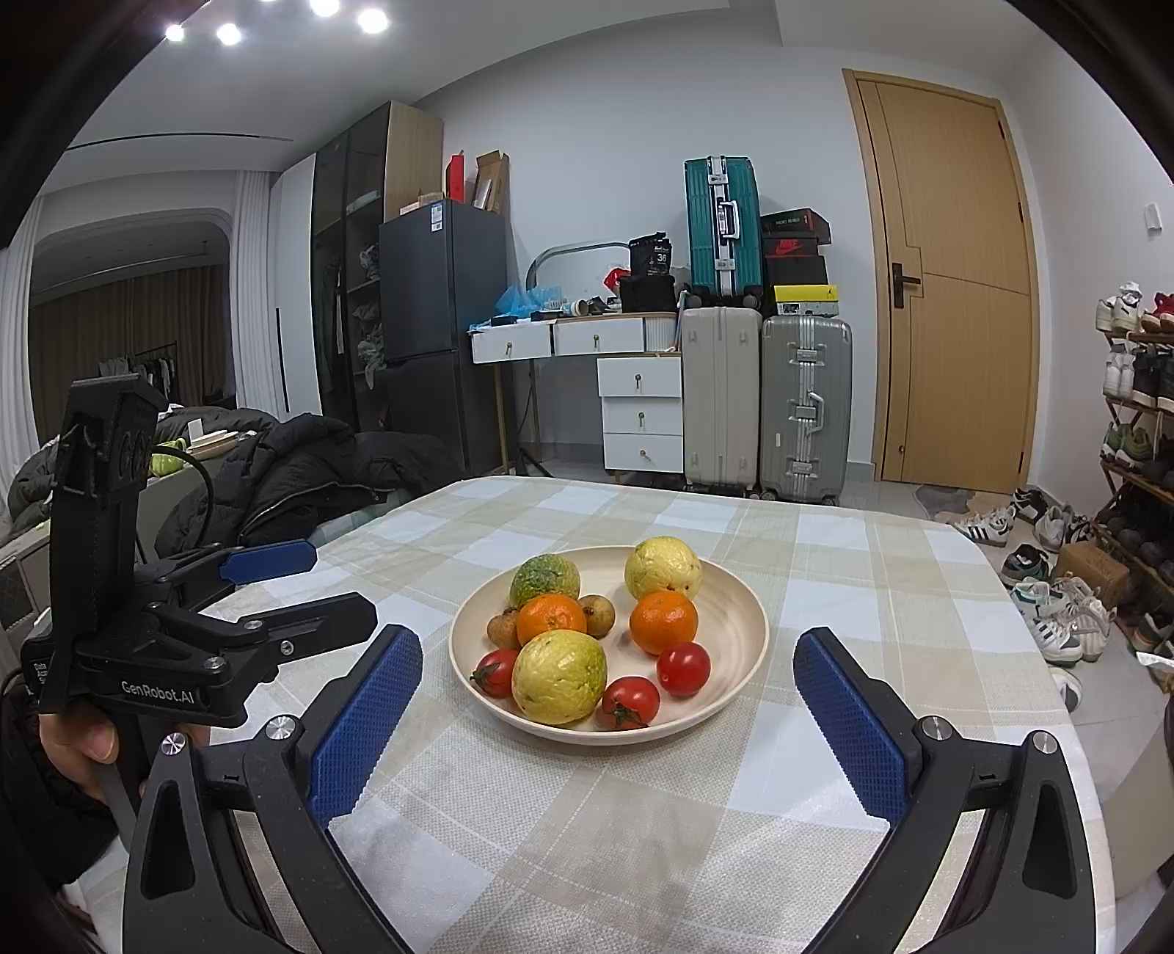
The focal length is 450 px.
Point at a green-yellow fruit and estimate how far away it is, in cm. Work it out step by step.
Location: (545, 580)
Edge pixels: (510, 586), (578, 573)
Size in the image = √((578 − 510)² + (586 − 573)²) = 69 px
True size ≈ 4.7 cm
Depth = focal length × true size ÷ size in the image = 450 × 4.7 ÷ 69 = 30.7 cm
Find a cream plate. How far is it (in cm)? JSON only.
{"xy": [742, 610], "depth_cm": 28.6}
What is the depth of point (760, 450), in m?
1.661
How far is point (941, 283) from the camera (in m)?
1.438
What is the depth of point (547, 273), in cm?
211.9
